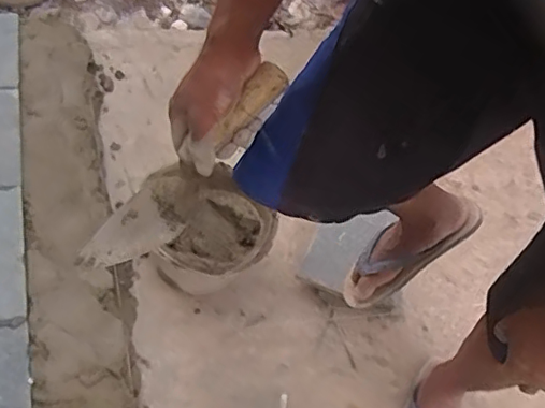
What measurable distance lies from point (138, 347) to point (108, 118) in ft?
2.037

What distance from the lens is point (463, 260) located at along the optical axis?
1333 millimetres

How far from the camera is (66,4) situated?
179.0cm

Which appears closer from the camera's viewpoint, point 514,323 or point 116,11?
point 514,323

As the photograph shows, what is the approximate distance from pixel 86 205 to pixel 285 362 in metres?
0.504

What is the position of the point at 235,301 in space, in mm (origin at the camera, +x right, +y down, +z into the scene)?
(-71, 189, 1169)

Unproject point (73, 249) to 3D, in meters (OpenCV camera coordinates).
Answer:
(-0.380, 0.087, 1.138)

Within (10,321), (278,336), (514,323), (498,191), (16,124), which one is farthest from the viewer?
(498,191)

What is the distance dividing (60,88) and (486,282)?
105.7 centimetres

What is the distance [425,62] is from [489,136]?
160 mm

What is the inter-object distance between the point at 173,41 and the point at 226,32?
1.226 m

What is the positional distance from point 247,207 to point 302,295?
0.208 meters

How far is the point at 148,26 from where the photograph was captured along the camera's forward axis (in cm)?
173.5

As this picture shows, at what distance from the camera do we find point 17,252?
1.092 metres

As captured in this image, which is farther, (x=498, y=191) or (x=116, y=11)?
(x=116, y=11)

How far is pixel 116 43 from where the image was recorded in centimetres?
163.9

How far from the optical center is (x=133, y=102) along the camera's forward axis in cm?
150.1

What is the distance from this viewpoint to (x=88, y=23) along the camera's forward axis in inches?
67.26

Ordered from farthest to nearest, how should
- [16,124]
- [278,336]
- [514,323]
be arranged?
1. [16,124]
2. [278,336]
3. [514,323]

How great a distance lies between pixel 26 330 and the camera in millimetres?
987

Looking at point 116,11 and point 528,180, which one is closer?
point 528,180

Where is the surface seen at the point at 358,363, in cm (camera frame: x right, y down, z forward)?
(16.0, 29.8, 113.1)

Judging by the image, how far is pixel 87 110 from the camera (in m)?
1.385
